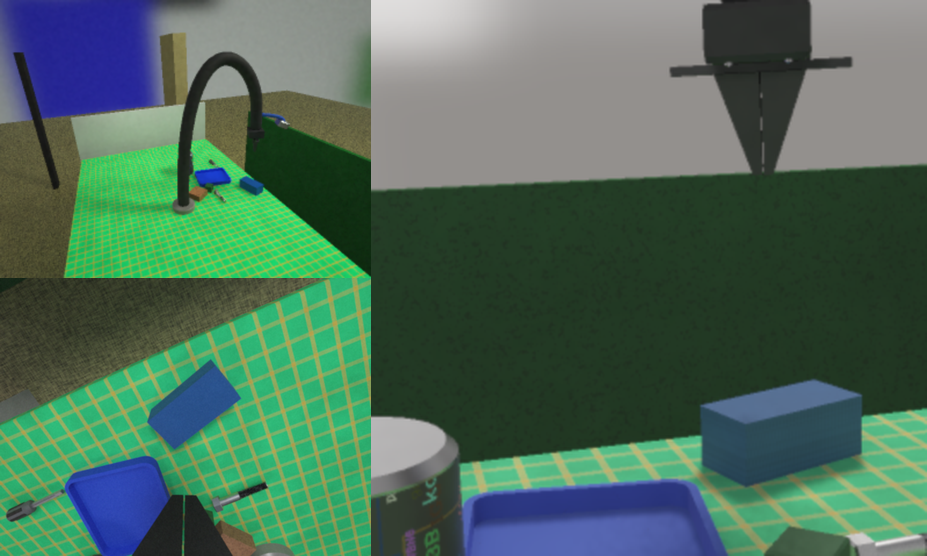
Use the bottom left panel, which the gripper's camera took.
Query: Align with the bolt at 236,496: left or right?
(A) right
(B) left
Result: (A) right
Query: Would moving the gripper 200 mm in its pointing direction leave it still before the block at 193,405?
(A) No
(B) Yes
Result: (A) No
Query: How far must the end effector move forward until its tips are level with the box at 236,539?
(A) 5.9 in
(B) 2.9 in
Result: (A) 5.9 in
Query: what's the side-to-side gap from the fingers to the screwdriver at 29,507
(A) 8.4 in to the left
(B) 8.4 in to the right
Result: (A) 8.4 in to the left
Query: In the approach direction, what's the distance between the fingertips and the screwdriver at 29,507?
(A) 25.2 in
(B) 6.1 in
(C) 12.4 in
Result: (B) 6.1 in
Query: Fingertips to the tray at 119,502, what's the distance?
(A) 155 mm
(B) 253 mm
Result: (B) 253 mm
